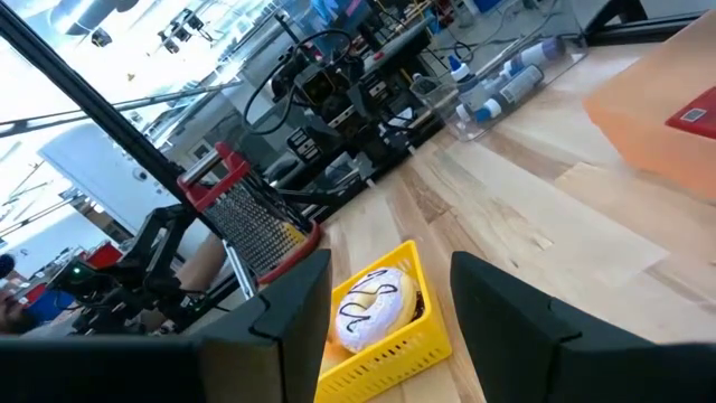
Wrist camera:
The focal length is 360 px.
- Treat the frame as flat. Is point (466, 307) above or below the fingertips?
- Point (466, 307) appears below the fingertips in the frame.
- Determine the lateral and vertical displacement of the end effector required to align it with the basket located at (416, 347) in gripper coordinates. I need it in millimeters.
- Shift 36 millimeters right and 152 millimeters down.
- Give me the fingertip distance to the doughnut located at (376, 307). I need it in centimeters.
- Looks like 20.7 centimeters.
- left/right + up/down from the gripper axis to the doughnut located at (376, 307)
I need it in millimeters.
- Move 5 millimeters right and 133 millimeters down.
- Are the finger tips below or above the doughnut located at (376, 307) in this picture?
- The finger tips appear above the doughnut located at (376, 307) in the picture.
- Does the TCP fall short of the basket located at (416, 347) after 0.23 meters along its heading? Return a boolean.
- False
